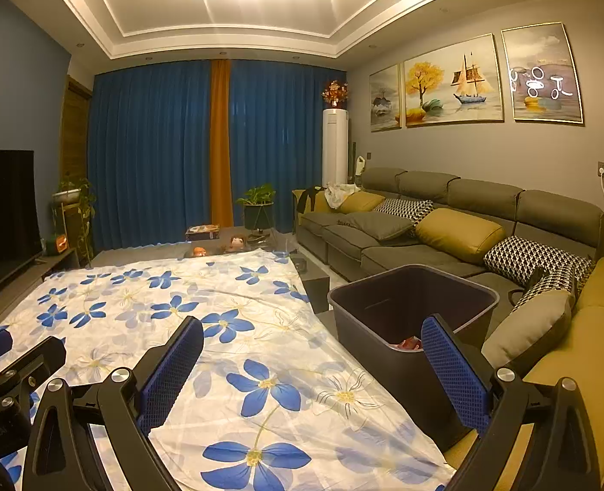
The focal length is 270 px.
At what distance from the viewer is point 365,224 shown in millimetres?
2066

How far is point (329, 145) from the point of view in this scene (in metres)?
3.343

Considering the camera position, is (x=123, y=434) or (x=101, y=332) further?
(x=101, y=332)

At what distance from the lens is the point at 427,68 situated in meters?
1.971

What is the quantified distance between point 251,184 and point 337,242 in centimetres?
175.3

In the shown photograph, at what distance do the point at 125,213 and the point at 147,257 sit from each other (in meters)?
0.796

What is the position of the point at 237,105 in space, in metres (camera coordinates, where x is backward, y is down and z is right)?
(-3.028, -1.793, -0.847)

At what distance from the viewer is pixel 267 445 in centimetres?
21.8

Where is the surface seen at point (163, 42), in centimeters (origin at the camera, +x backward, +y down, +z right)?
(-213.8, -238.2, -166.4)

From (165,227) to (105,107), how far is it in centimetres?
189.1

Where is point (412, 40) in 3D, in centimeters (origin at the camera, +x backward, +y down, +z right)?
(-204.0, -220.6, 115.4)

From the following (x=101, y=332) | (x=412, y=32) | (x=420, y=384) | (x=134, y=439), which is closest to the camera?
(x=134, y=439)

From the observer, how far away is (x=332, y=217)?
8.350 feet

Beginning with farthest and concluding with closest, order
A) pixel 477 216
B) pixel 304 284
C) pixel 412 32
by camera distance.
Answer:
pixel 412 32 > pixel 477 216 > pixel 304 284

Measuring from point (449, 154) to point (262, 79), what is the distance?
2.529 m

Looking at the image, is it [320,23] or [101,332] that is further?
[320,23]

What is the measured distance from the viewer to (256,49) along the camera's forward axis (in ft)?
8.526

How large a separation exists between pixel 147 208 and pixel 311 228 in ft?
6.911

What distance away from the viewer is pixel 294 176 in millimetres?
3510

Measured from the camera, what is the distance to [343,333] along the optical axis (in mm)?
412

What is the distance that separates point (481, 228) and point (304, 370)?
1.566 metres

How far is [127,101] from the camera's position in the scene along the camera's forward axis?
8.201 feet
